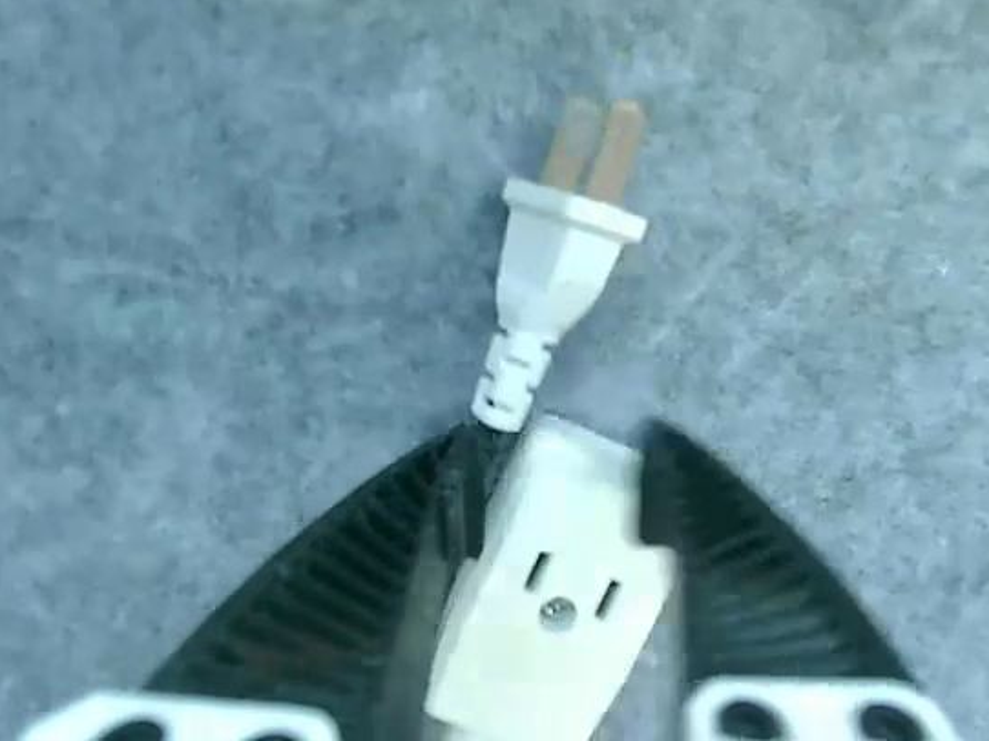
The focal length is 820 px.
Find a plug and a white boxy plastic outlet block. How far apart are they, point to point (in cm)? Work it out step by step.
Plug: at (566, 238), depth ≈ 12.4 cm
White boxy plastic outlet block: at (555, 612), depth ≈ 12.6 cm
Offset in the image plane ≈ 5.7 cm
Depth offset = 12.6 - 12.4 = 0.2 cm
Distance = √(offset in the image plane² + depth offset²) = √(5.7² + 0.2²) = 5.7 cm
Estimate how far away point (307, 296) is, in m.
0.14
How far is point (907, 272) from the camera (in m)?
0.14
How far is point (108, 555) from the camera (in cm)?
14.1
